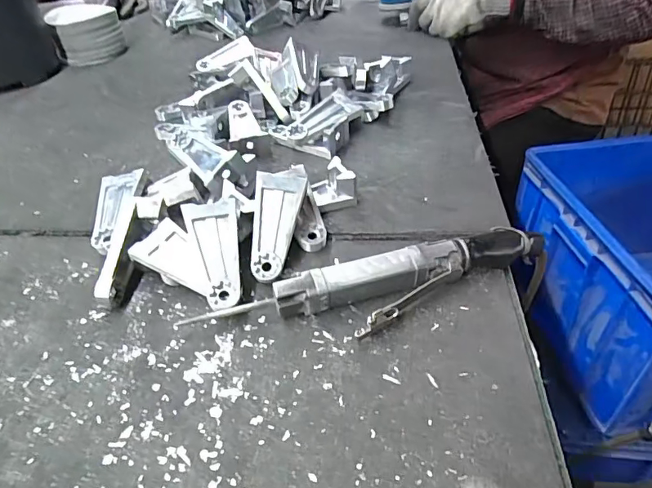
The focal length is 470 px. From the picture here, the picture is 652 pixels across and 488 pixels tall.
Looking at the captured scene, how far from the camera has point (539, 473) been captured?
265 mm

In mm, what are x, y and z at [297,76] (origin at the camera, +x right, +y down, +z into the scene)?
(-35, -206, 579)

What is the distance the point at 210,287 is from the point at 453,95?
0.43 metres

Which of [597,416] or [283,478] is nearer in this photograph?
[283,478]

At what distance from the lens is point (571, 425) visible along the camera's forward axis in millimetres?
752

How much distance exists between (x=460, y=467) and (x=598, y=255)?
53.5 centimetres

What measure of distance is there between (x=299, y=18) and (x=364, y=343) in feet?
2.67

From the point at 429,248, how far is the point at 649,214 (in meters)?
0.86

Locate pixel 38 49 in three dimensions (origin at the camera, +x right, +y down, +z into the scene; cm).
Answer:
(-47.6, -32.3, 78.2)

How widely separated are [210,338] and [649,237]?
3.395 feet

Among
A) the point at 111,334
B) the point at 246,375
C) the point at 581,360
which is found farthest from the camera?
the point at 581,360

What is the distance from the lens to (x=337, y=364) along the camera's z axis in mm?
325

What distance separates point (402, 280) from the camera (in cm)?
36.0

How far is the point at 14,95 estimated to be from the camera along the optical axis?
2.417 ft

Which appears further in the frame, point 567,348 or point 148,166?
point 567,348

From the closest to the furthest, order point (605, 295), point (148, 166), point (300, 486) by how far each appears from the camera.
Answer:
1. point (300, 486)
2. point (148, 166)
3. point (605, 295)

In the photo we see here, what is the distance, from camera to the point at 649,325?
60.4cm

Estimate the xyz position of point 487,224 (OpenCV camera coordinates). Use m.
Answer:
(0.139, -0.017, 0.406)

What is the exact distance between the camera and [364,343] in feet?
1.10

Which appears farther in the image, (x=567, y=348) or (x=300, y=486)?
(x=567, y=348)

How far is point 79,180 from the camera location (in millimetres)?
526

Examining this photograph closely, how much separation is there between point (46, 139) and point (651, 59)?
1663mm

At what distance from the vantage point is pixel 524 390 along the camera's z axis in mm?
303
